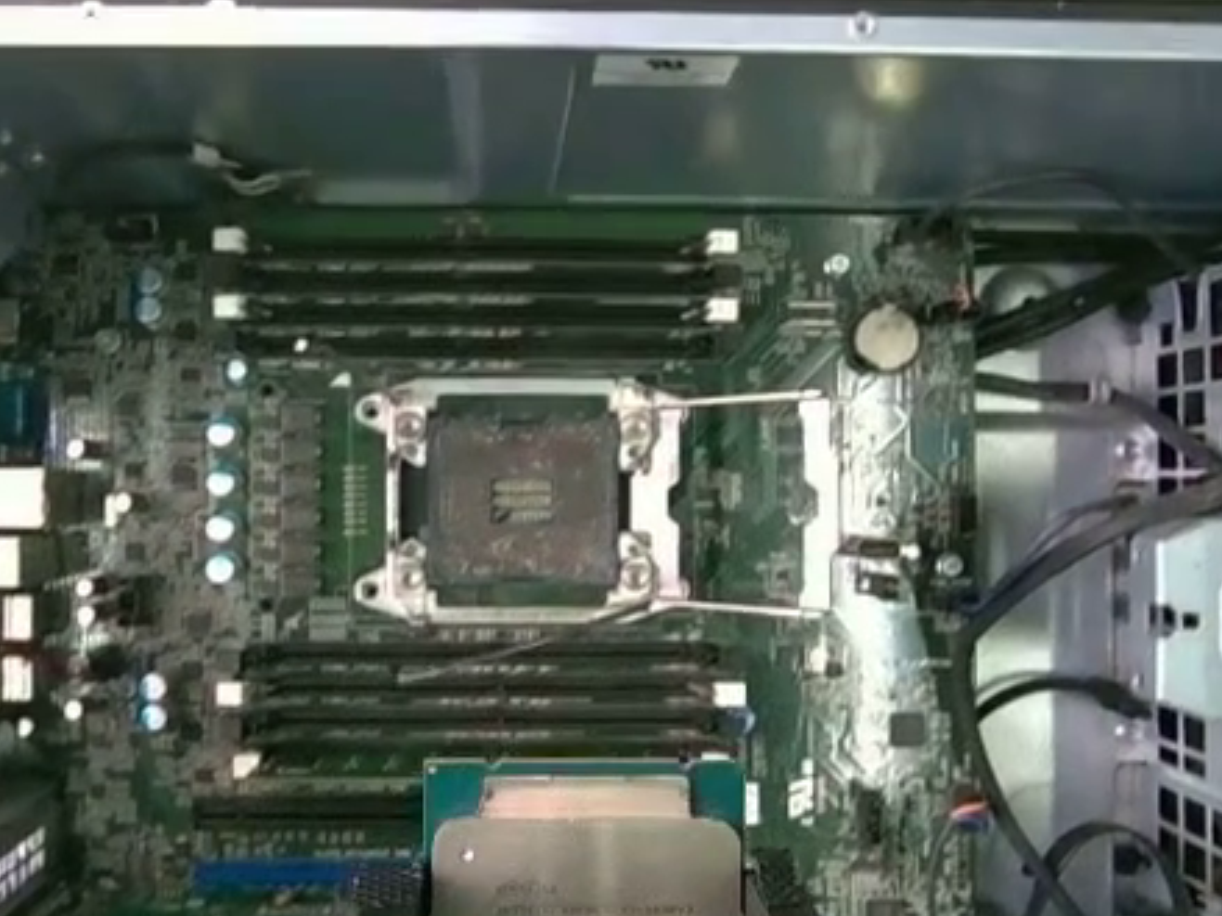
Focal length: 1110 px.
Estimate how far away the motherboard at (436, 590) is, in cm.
34.5
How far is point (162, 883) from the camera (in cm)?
33.9
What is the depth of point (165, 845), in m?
0.341
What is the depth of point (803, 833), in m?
0.346
